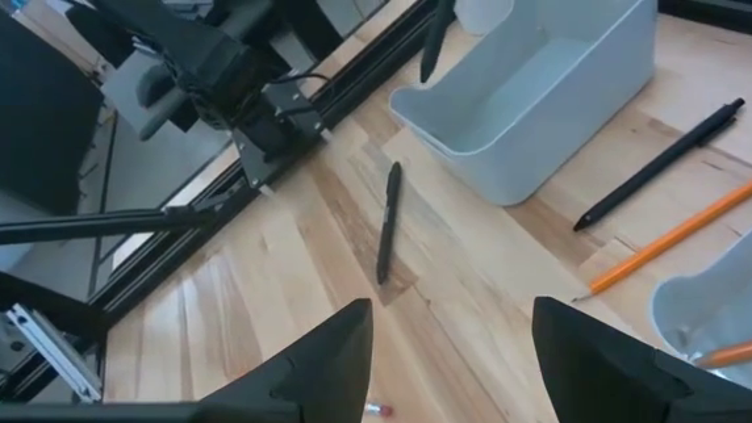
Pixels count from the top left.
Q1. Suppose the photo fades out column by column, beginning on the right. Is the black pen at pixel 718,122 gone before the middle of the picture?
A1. yes

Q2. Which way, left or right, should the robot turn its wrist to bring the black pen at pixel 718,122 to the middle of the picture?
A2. right

